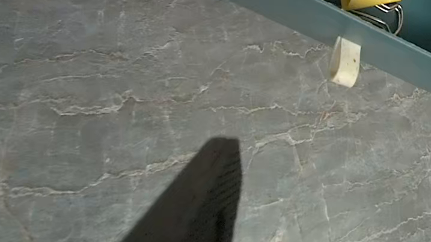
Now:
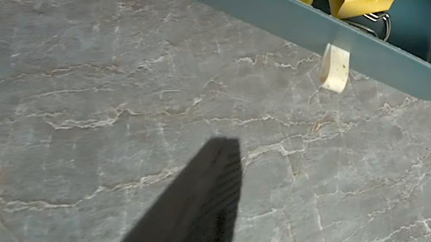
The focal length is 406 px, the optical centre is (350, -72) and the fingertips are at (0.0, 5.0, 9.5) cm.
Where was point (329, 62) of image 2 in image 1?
[340, 56]
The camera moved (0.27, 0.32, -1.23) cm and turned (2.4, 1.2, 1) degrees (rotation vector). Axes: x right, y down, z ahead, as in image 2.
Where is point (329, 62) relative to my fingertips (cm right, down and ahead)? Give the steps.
Match in image 1: (340, 56)
Lens distortion: small
Without the rotation = (340, 56) rotated by (-2.4, -1.2, -1) degrees = (334, 75)
Disparity in y = 75 − 62 = 13 px
Pixels from centre = 75 − (-72) = 147 px
Depth = (focal length × move down − pixels from centre × move ahead) / disparity = (406 × 0.32 − 147 × (-1.23)) / 13 = (129.92 − (-180.81)) / 13 = 310.73 / 13 = 23.9 cm
Right of the camera ≈ -1.2 cm
Down from the camera ≈ 7.4 cm
From the fingertips = (right, down, depth) − fingertips = (-1.2, 7.4, 23.9) − (0.0, 5.0, 9.5) = (-1.2, 2.4, 14.4) cm
Is that point where the fingertips would close? no
